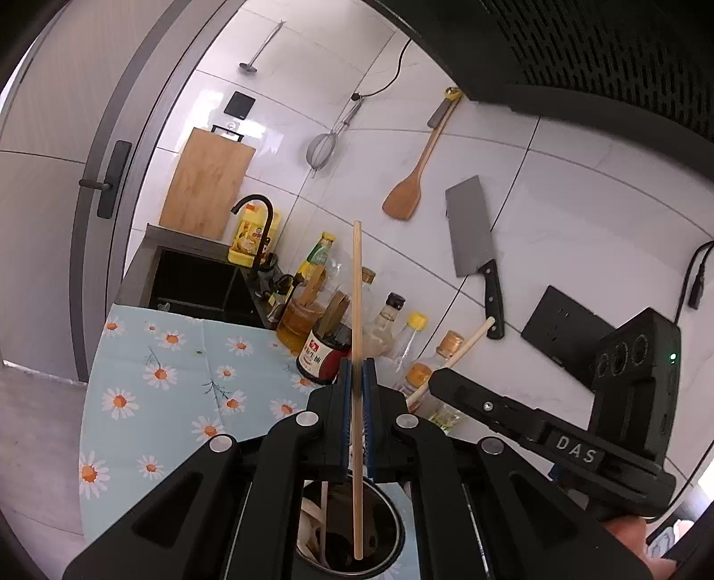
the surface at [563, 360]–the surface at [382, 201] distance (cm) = 53
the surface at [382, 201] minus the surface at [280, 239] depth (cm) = -41
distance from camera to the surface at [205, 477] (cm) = 5
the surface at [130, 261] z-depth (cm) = 77
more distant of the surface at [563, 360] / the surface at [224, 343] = surface at [224, 343]
